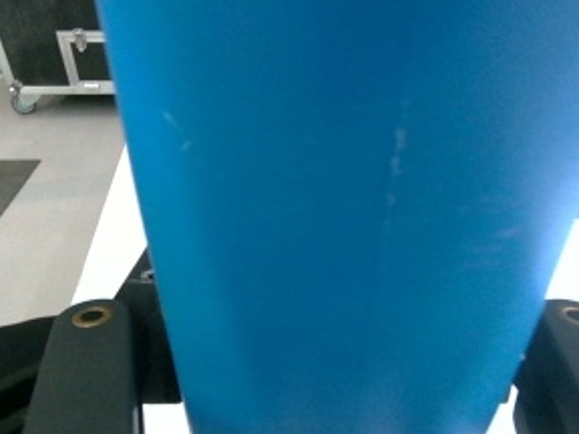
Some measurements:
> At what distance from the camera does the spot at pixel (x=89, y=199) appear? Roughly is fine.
138 cm
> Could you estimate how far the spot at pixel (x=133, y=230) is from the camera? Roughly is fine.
26 cm
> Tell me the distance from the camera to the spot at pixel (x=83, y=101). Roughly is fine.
199 cm
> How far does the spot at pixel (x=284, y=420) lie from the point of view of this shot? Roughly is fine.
6 cm
